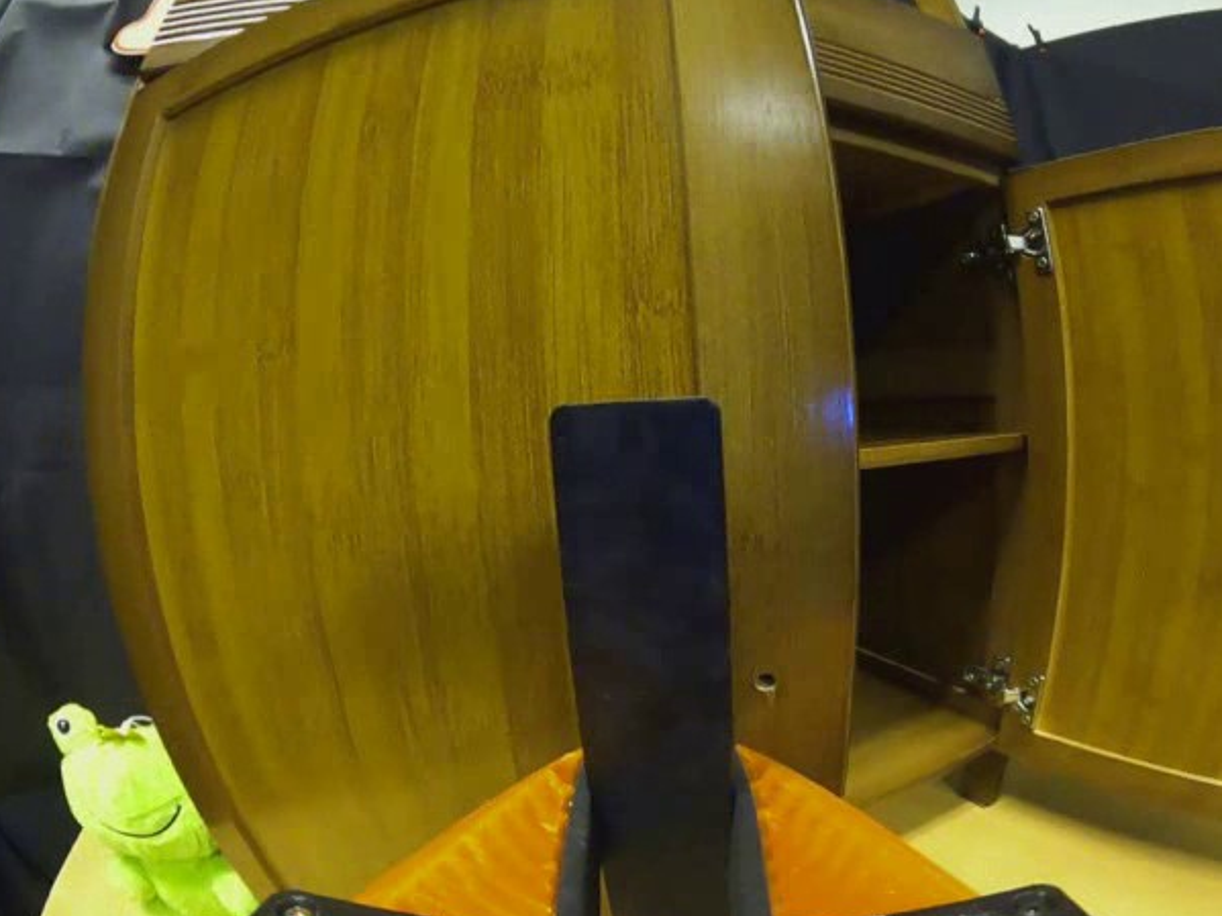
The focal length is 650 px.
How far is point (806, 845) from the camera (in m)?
0.092
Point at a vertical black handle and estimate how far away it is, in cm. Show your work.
Pixel: (643, 655)
Edge pixels: (571, 673), (730, 665)
Apparent span = sqrt((730 - 571)^2 + (673 - 665)^2) = 159 px
True span: about 2.8 cm
Distance = focal length * true span / apparent span = 650 * 2.8 / 159 = 11.4 cm
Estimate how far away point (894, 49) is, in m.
0.320
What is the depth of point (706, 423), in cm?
10.4
